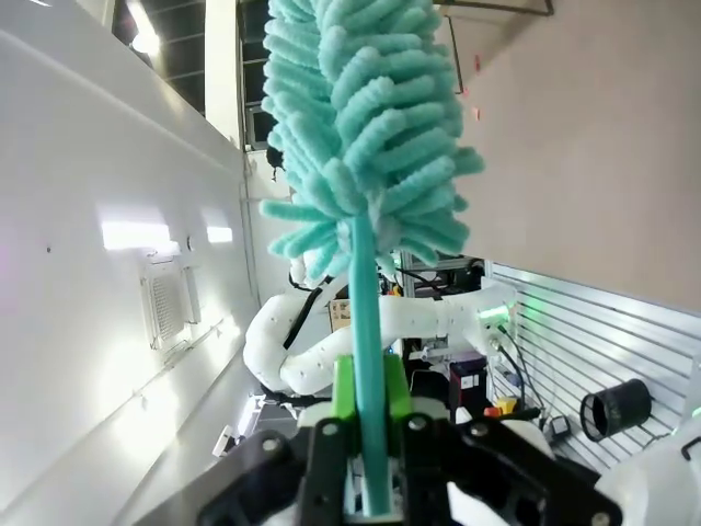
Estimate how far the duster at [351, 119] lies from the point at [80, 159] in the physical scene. 2.50 metres
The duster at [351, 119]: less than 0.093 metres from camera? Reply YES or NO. NO
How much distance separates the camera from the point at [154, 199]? 2.97 metres
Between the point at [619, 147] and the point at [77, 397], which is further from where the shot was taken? the point at [77, 397]
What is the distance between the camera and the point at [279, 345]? 1.02 metres
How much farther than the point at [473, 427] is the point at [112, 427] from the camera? 1.82 metres
